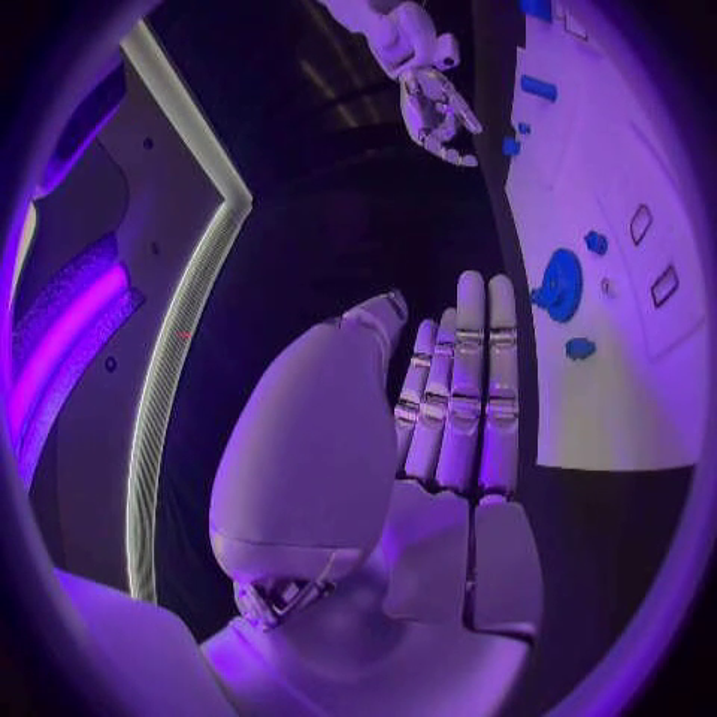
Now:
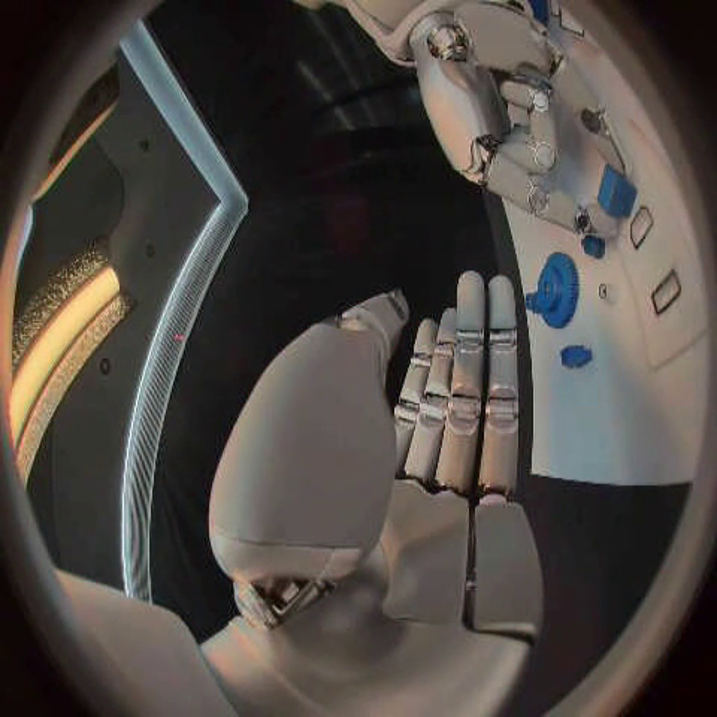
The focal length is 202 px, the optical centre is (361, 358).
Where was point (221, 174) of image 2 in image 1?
[225, 172]
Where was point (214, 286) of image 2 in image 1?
[218, 283]
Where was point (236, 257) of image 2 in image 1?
[240, 255]
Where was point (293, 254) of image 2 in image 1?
[297, 252]
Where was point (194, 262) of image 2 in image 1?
[198, 260]
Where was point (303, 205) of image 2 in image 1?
[307, 203]
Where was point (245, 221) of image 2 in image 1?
[249, 219]
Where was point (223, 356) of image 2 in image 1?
[227, 353]
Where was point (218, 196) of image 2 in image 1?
[222, 194]
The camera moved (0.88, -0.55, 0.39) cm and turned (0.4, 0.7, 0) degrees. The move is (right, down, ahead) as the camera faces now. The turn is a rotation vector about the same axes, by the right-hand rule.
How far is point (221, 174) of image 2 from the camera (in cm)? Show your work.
Same point in image 1: (225, 172)
Lens distortion: too large to triangulate
Estimated depth ≈ 103.2 cm
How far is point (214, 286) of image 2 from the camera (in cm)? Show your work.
Same point in image 1: (218, 283)
Lens distortion: too large to triangulate
Estimated depth ≈ 108.7 cm
